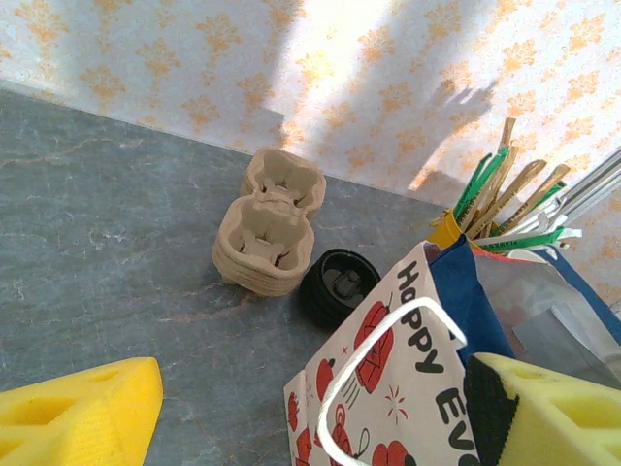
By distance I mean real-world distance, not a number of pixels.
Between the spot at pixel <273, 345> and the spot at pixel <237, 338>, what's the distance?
1.7 inches

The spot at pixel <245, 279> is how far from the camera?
16.2 inches

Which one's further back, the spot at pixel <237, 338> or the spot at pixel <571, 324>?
the spot at pixel <237, 338>

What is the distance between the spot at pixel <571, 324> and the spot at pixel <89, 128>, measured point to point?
23.5 inches

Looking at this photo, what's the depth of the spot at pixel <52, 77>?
21.2 inches

